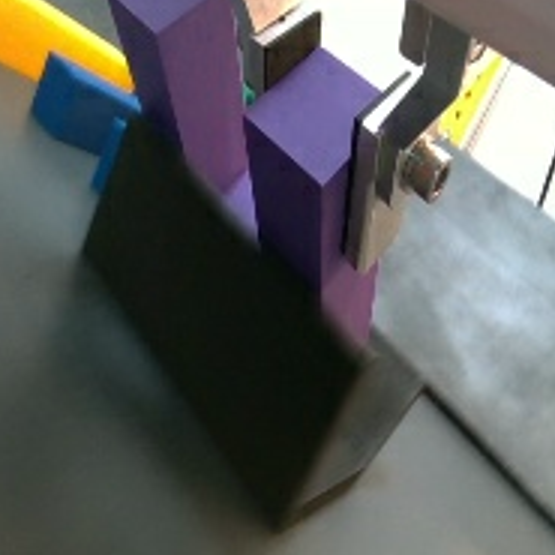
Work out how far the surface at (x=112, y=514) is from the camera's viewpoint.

Roughly 10.8 cm

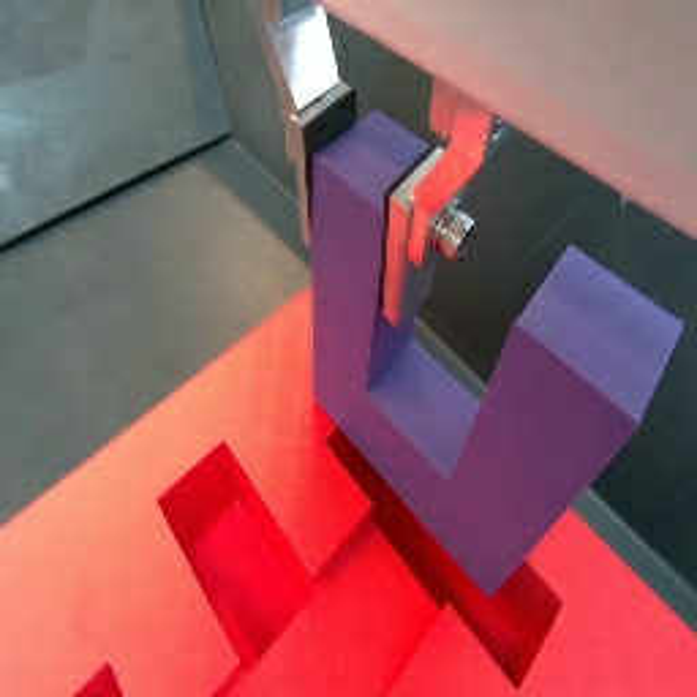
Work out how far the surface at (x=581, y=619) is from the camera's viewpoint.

Roughly 16.3 cm

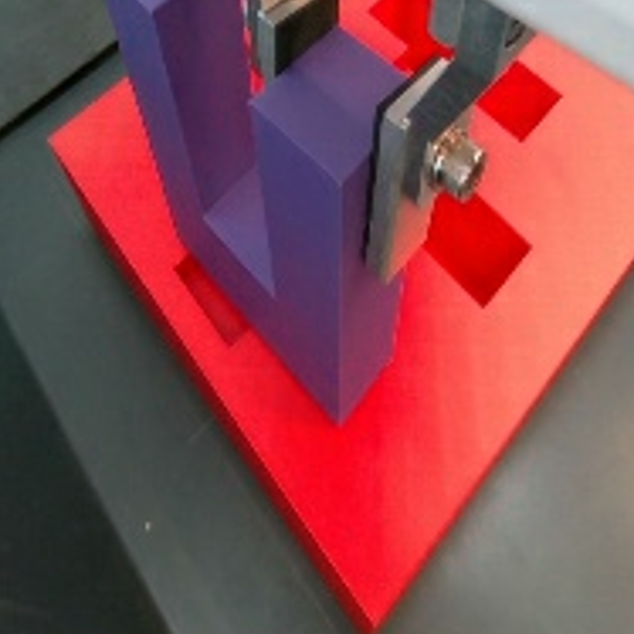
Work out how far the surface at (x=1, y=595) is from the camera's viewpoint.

Roughly 16.1 cm

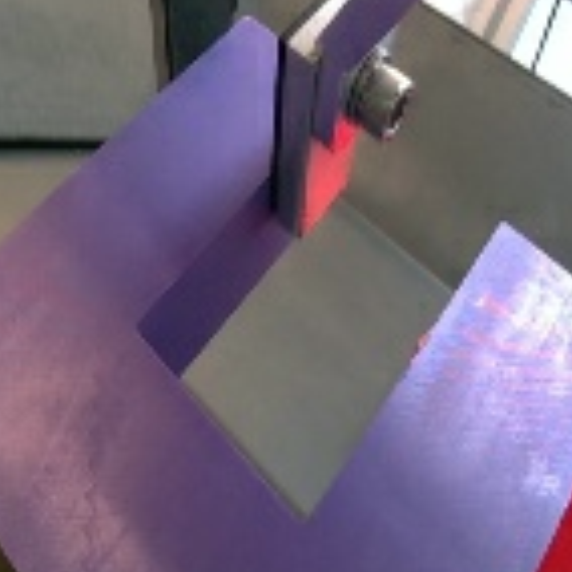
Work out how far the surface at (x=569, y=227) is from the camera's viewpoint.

Roughly 51.6 cm

